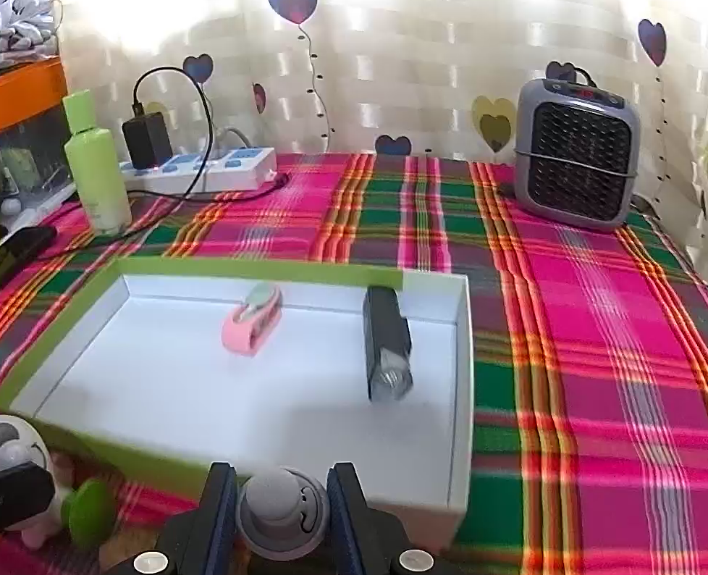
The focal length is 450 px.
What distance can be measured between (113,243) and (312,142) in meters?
0.30

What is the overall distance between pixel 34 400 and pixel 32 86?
0.49 m

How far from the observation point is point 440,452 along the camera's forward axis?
194mm

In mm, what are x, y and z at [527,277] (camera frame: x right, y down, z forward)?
(129, -11, 314)

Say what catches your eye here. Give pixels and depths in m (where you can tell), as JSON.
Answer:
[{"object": "green box", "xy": [457, 401]}, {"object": "small grey knob", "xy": [281, 513], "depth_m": 0.090}]

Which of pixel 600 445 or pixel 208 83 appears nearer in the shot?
pixel 600 445

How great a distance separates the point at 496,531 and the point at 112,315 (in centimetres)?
27.7

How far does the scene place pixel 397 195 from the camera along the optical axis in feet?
1.43

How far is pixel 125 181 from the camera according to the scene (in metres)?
0.48

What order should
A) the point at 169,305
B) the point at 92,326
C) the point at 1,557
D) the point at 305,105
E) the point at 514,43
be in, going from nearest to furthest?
the point at 1,557, the point at 92,326, the point at 169,305, the point at 514,43, the point at 305,105

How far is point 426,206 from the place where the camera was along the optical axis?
0.41 meters

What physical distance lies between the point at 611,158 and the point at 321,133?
36.3 centimetres

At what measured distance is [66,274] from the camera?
0.34 meters

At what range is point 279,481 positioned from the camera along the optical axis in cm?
9.2

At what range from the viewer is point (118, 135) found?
1.947 feet

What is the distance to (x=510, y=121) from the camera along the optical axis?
0.51m

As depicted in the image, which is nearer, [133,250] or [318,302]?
[318,302]

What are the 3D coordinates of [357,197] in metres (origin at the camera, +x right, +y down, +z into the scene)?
(0.005, -0.088, 0.431)
